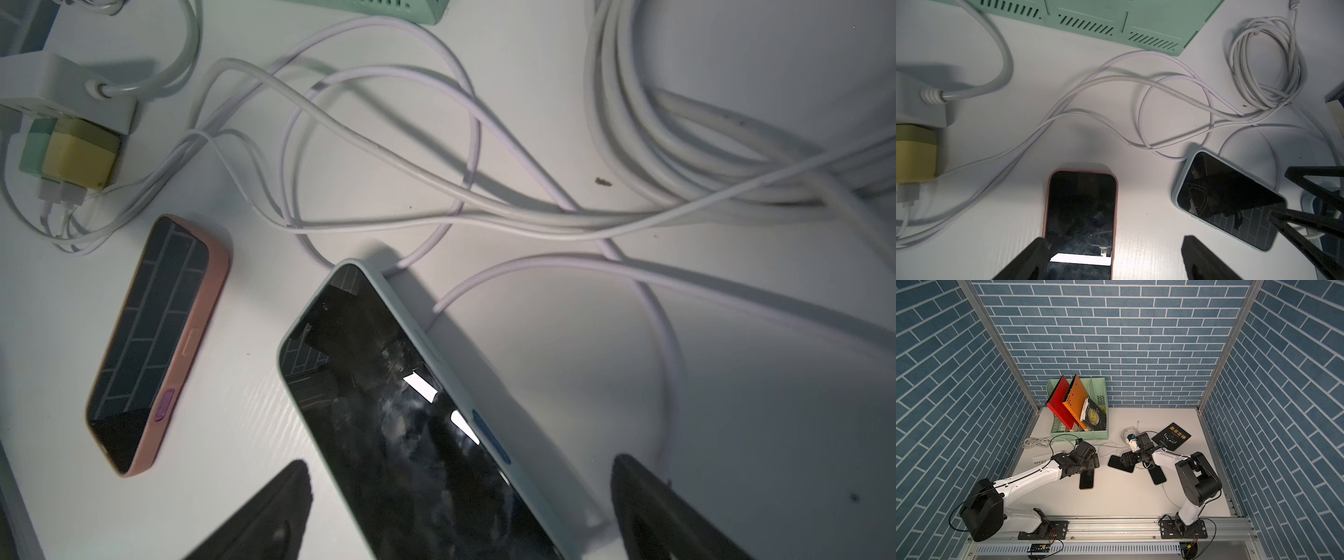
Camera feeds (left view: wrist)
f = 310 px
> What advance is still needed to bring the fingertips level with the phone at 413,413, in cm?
2.9 cm from the fingertips.
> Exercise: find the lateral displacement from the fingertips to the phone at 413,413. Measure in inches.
Close to 0.7 in left.
